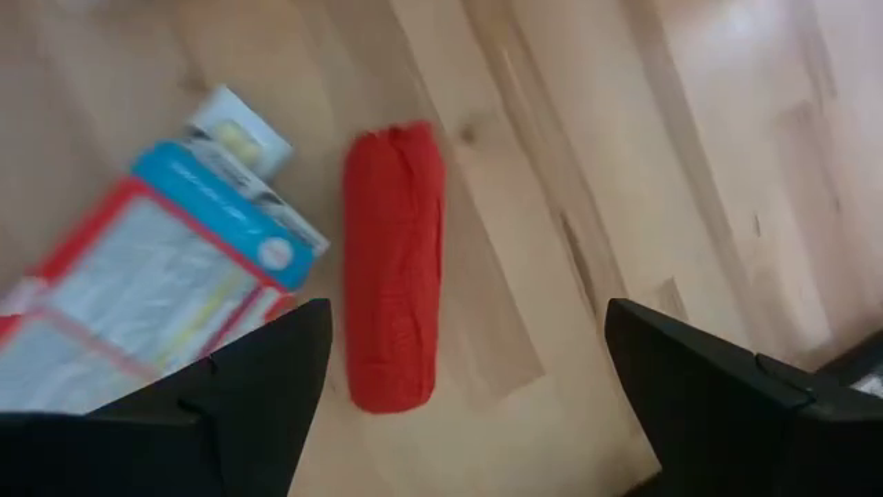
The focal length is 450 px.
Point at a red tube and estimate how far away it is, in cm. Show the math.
Pixel: (393, 262)
Edge pixels: (394, 124), (394, 413)
Size in pixels = 413 - 124 = 289 px
Real size: about 12.1 cm
Depth = focal length * real size / size in pixels = 450 * 12.1 / 289 = 18.8 cm
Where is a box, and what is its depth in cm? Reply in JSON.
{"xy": [152, 304], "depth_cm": 15.8}
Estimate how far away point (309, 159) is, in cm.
19.5
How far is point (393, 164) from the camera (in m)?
0.18
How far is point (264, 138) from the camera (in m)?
0.19
